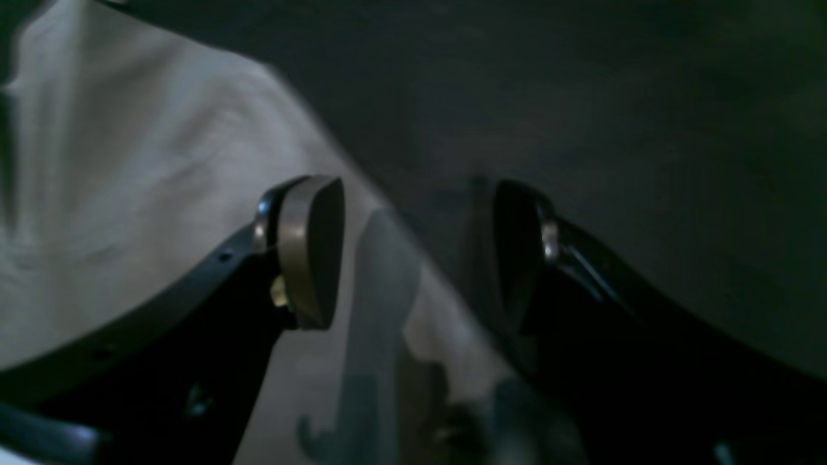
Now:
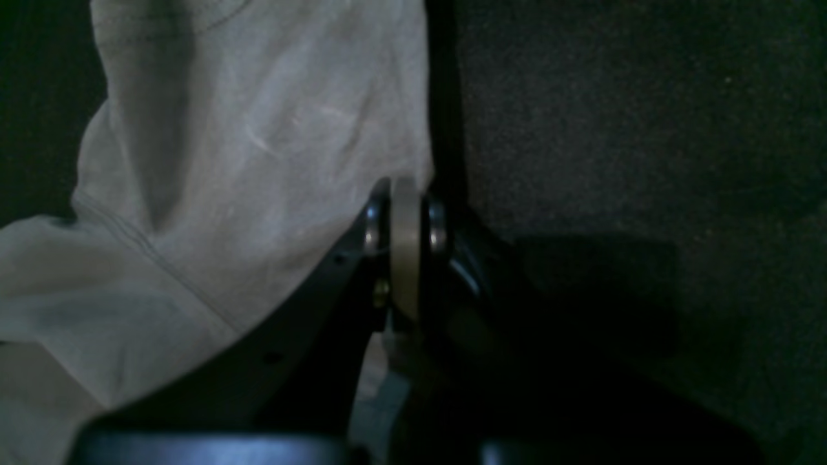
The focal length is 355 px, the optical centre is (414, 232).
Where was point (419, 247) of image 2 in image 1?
moved
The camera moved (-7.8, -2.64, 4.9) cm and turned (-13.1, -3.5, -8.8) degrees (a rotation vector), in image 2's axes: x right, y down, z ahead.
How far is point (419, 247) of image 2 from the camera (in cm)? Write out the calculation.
Match in image 1: it moved, so can't triangulate
Depth by eye ~ 9.2 cm
